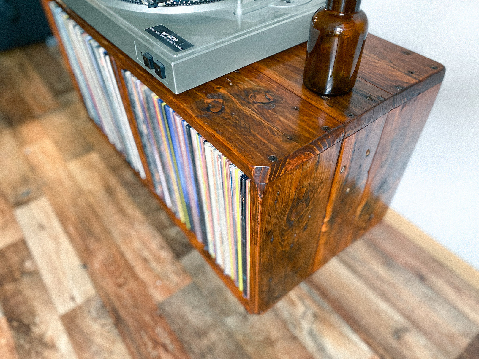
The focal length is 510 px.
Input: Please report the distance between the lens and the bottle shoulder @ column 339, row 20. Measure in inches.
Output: Depth: 32.8 inches.
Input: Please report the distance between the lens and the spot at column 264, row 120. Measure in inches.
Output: Depth: 34.4 inches.
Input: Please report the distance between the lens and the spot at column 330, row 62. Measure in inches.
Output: Depth: 34.1 inches.
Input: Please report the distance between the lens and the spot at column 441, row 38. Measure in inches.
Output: Depth: 42.1 inches.
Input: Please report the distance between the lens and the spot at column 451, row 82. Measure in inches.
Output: Depth: 42.9 inches.
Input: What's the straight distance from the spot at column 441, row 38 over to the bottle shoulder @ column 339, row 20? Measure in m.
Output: Looks like 0.355 meters.
